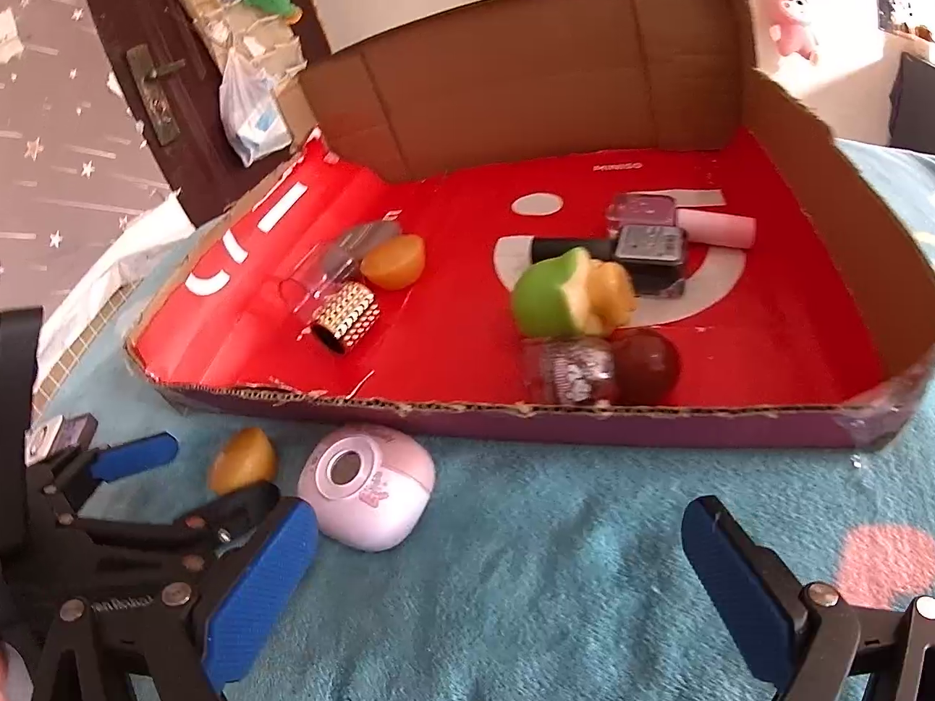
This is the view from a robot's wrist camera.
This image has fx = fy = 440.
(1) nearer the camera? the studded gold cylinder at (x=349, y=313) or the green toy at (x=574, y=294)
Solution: It's the green toy.
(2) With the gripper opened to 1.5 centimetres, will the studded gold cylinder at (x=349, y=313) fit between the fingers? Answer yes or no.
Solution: no
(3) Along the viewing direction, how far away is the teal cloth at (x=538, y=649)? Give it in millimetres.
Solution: 113 millimetres or so.
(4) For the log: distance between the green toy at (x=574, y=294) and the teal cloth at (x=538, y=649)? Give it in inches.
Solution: They're about 4.7 inches apart.
